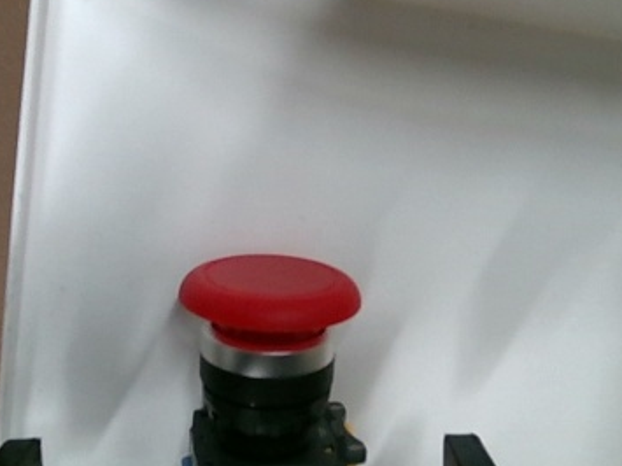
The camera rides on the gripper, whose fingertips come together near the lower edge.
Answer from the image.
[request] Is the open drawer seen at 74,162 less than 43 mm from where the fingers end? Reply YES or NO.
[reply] NO
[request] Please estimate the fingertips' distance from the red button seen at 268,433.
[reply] 1.6 cm
